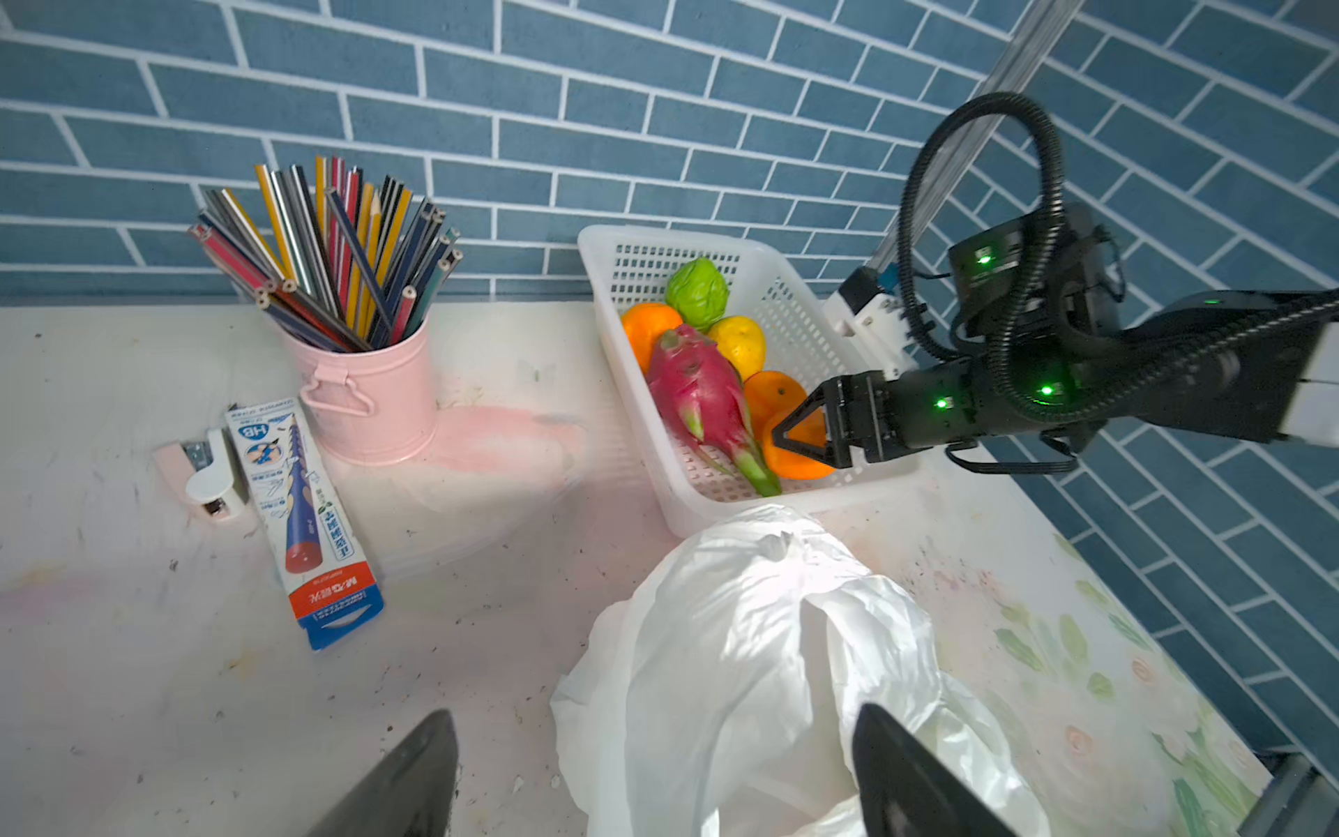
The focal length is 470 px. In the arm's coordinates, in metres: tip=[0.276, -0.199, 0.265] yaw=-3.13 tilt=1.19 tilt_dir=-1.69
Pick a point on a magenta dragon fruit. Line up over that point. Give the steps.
Magenta dragon fruit: at (694, 379)
Where the gripper would land: (519, 834)
Error right in the picture ≈ 0.098 m
Error up in the picture ≈ 0.306 m
Picture right, in the arm's axes = (cos(yaw), sin(yaw)) = (cos(-3.13), sin(-3.13)) = (-1.000, -0.012)
Picture up, in the arm's axes = (-sin(yaw), cos(yaw)) = (0.012, -1.000)
Move = error right * picture right + error up * picture up = 0.098 * (-1.000, -0.012) + 0.306 * (0.012, -1.000) = (-0.094, -0.307) m
Goal = tip + move = (0.276, -0.199) + (-0.094, -0.307) = (0.182, -0.506) m
Length of the move = sqrt((-0.094)^2 + (-0.307)^2) = 0.321 m
Lined up to begin with (within 0.02 m)? 0.321 >= 0.02, so no
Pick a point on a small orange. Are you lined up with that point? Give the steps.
Small orange: at (648, 318)
Where the gripper would land: (519, 834)
Error right in the picture ≈ 0.057 m
Error up in the picture ≈ 0.391 m
Picture right, in the arm's axes = (cos(yaw), sin(yaw)) = (cos(-3.13), sin(-3.13)) = (-1.000, -0.012)
Picture up, in the arm's axes = (-sin(yaw), cos(yaw)) = (0.012, -1.000)
Move = error right * picture right + error up * picture up = 0.057 * (-1.000, -0.012) + 0.391 * (0.012, -1.000) = (-0.052, -0.392) m
Goal = tip + move = (0.276, -0.199) + (-0.052, -0.392) = (0.224, -0.591) m
Length of the move = sqrt((-0.052)^2 + (-0.392)^2) = 0.395 m
Lined up (within 0.02 m)? 0.395 >= 0.02, so no
